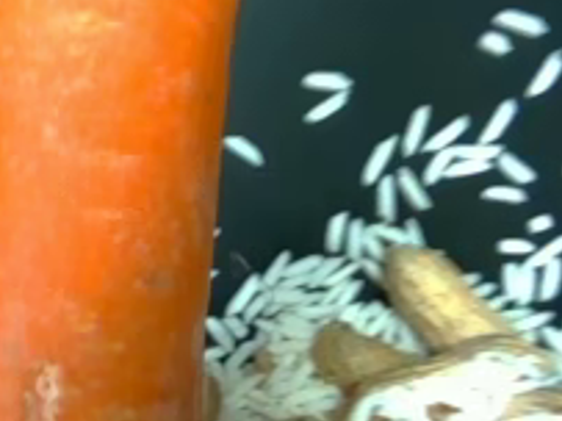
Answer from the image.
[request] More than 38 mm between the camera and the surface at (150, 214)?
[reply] yes
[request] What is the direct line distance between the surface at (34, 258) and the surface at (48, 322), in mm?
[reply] roughly 6 mm
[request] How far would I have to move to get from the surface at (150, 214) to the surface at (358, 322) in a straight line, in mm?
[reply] roughly 65 mm
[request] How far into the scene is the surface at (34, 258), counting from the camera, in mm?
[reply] roughly 76 mm
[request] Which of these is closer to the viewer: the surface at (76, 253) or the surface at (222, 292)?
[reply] the surface at (76, 253)
